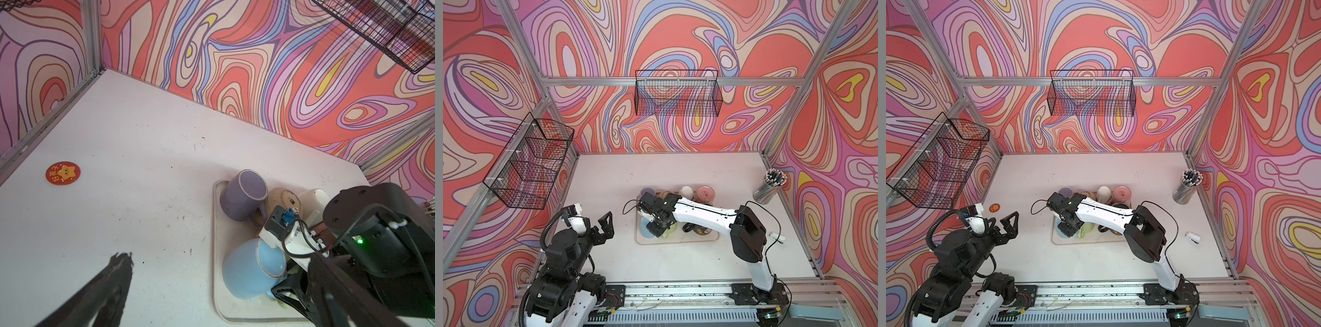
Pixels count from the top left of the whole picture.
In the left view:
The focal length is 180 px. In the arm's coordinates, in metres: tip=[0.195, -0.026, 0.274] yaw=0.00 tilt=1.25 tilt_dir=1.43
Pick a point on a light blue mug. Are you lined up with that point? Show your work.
Light blue mug: at (251, 269)
Going straight down, the gripper lands at: (146, 319)
Error right in the picture: about 0.135 m
Error up in the picture: about 0.055 m
Picture right, in the arm's axes = (cos(yaw), sin(yaw)) = (cos(0.00), sin(0.00)) = (1.000, 0.000)
Picture up, in the arm's axes = (-sin(yaw), cos(yaw)) = (0.000, 1.000)
Move = error right * picture right + error up * picture up = 0.135 * (1.000, 0.000) + 0.055 * (0.000, 1.000) = (0.135, 0.055) m
Target = tip + move = (0.195, -0.026) + (0.135, 0.055) = (0.330, 0.029) m
Length of the move = sqrt(0.135^2 + 0.055^2) = 0.146 m
Lined up (within 0.02 m)? 0.146 >= 0.02, so no
